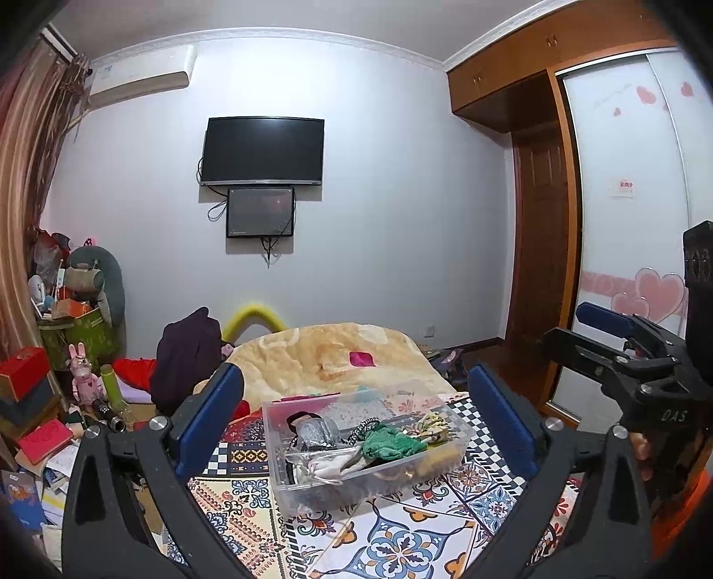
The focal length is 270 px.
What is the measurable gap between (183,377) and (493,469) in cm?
86.2

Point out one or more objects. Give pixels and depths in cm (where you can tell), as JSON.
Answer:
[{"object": "clear plastic bin", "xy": [285, 487]}, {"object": "wardrobe", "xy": [624, 223]}, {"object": "beige blanket", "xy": [338, 360], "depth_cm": 88.4}, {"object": "dark garment", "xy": [186, 357], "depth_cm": 77.0}, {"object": "yellow patterned scrunchie", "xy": [432, 422], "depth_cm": 34.8}, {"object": "patterned bedspread", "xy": [402, 543]}]

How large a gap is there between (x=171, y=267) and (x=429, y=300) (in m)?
1.808

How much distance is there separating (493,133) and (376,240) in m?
1.602

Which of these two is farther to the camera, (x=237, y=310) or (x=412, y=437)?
(x=237, y=310)

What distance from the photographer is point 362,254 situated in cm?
178.5

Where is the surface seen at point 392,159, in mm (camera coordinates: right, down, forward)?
(248, -887, 1742)

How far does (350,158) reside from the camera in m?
1.643

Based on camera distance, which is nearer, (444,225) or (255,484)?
(255,484)

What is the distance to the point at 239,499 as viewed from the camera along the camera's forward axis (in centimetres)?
24.8

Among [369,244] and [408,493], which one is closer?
[408,493]

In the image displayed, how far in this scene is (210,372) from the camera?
0.776 metres

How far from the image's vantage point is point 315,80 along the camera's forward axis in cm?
145.8

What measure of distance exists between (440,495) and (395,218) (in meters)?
1.727

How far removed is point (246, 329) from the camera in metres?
1.588

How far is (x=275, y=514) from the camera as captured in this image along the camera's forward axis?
0.772 ft

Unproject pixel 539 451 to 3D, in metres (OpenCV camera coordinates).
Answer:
(0.058, 0.052, 0.061)

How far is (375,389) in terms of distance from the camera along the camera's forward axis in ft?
1.358
